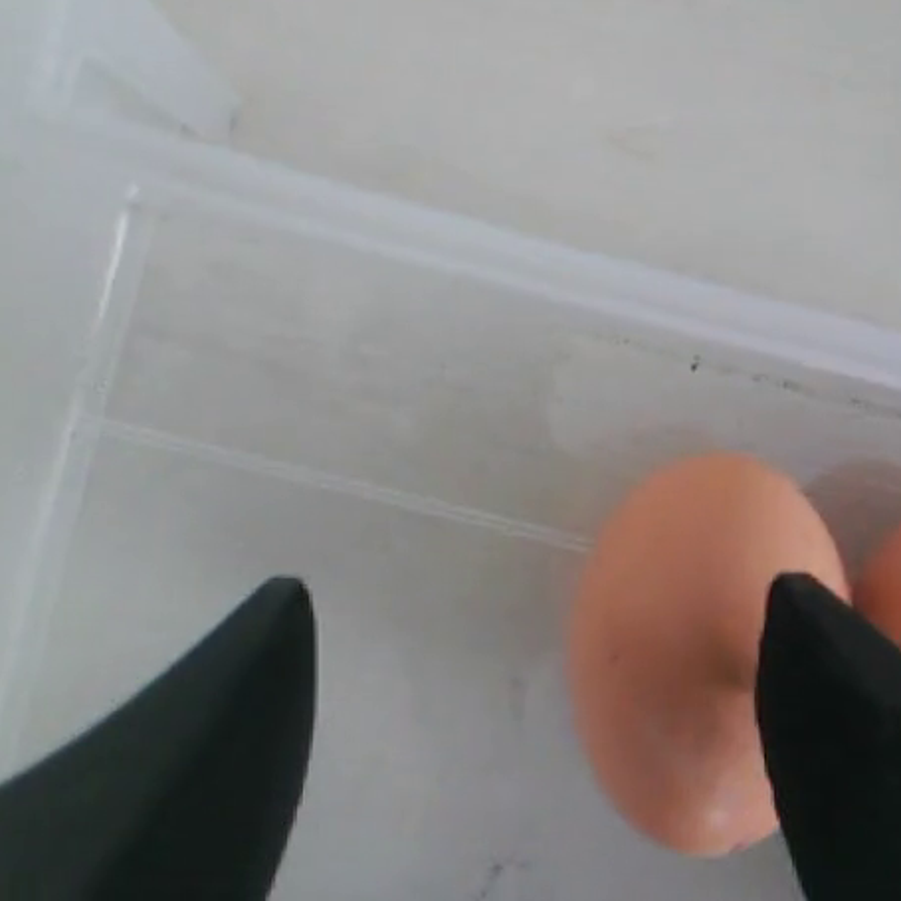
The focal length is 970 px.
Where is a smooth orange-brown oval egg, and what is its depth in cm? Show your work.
Location: (690, 555)
Edges: (640, 831), (750, 458)
Span in pixels = sqrt((750 - 640)**2 + (831 - 458)**2) = 389 px
Physical span ~ 5.6 cm
Depth = focal length * physical span / span in pixels = 970 * 5.6 / 389 = 14.0 cm
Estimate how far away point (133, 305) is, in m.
0.181
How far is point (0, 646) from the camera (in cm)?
18.1
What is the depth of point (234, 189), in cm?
18.1
